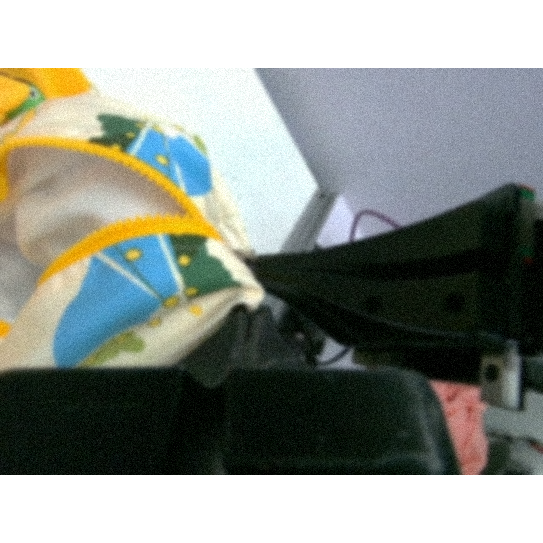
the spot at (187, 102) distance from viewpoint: 42.0 cm.
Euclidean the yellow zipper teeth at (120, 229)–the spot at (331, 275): 9.3 cm.
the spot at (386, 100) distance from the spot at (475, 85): 13.2 cm.
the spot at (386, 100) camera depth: 57.2 cm.
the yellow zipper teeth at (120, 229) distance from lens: 12.4 cm.
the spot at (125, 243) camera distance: 12.2 cm.
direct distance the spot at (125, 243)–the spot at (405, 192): 65.2 cm.
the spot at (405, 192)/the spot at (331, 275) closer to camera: The spot at (331, 275).
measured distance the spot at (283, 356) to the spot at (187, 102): 42.4 cm.
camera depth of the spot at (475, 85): 51.3 cm.
